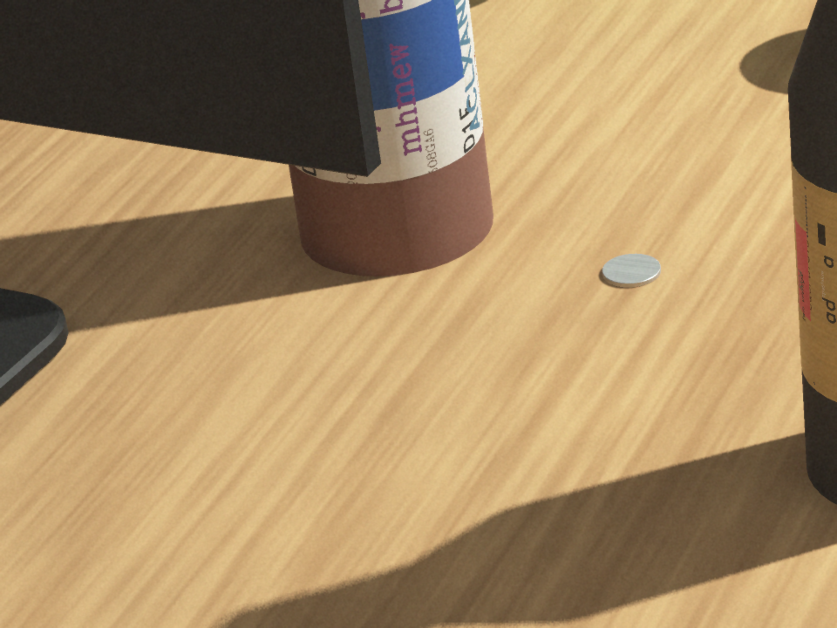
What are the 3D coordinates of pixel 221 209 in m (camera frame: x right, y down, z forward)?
(-0.079, -0.042, 1.063)

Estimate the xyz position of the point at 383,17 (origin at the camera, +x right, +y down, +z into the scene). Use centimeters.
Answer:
(-1.3, -10.6, 94.8)

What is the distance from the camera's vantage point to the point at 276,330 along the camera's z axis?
3.209 feet

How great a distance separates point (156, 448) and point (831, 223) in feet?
0.854

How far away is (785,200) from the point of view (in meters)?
1.017

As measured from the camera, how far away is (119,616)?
0.838 m

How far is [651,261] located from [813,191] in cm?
19.8

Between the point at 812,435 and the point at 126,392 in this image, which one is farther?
the point at 126,392

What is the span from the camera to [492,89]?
112.8cm

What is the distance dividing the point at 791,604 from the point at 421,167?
254mm

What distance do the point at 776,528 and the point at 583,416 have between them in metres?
0.094

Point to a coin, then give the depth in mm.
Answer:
[631,270], 981 mm

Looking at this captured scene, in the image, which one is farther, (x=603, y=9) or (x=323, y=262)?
(x=603, y=9)

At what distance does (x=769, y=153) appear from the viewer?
1.050 meters

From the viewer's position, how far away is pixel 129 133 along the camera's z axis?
0.811 m

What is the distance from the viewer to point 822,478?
846 mm

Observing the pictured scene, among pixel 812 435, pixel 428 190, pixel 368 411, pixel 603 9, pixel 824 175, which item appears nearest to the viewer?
pixel 824 175

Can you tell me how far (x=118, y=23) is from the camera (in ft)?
2.593
